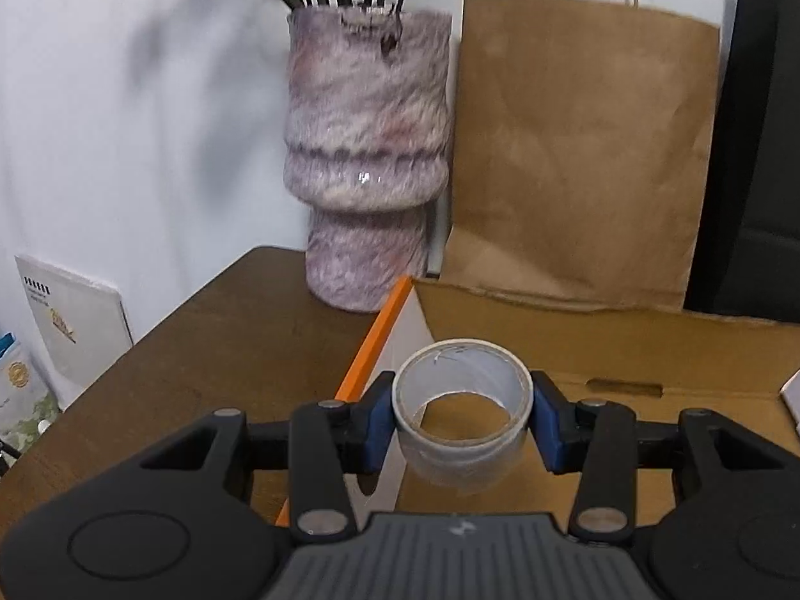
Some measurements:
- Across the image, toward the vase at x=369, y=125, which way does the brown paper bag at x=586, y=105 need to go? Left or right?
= left
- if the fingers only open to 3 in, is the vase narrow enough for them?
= no
